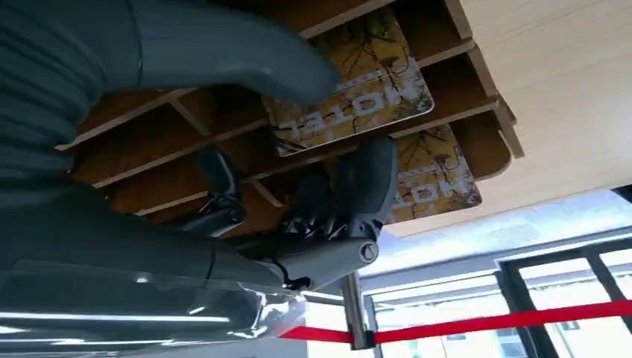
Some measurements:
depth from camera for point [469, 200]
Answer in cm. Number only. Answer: 13.8
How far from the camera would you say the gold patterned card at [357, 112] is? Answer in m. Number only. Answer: 0.116
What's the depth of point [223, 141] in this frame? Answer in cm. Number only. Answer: 14.0
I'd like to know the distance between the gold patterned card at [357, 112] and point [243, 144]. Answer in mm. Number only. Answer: 59
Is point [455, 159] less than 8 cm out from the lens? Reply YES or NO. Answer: NO
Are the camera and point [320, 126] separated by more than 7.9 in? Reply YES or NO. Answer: NO
